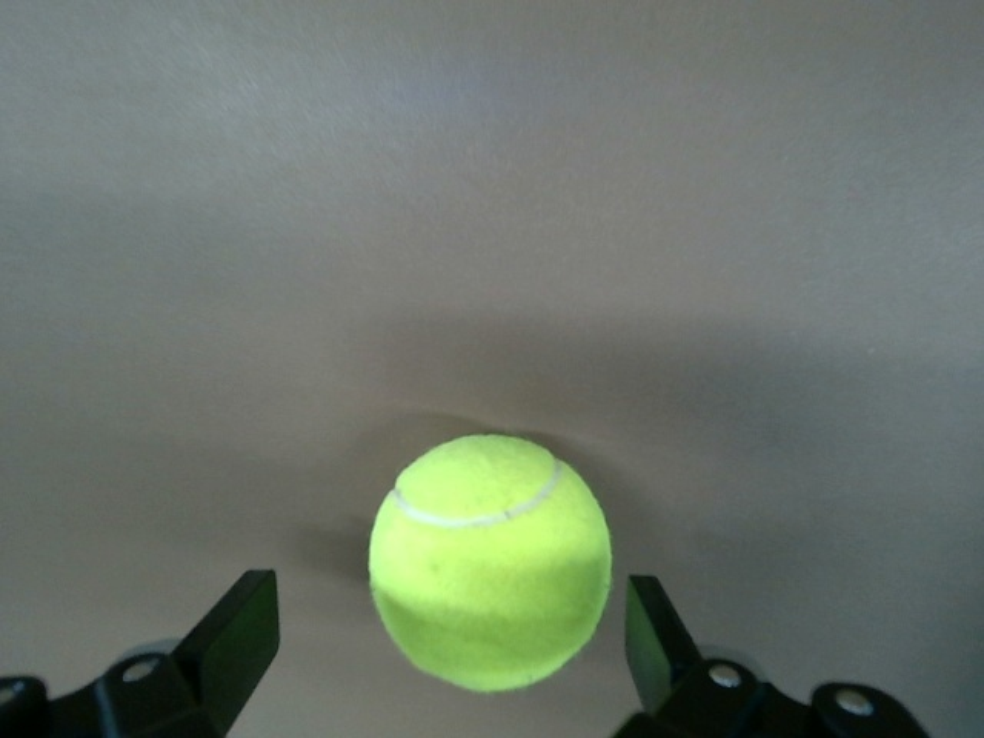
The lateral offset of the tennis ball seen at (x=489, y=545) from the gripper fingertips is 0.9 cm to the right.
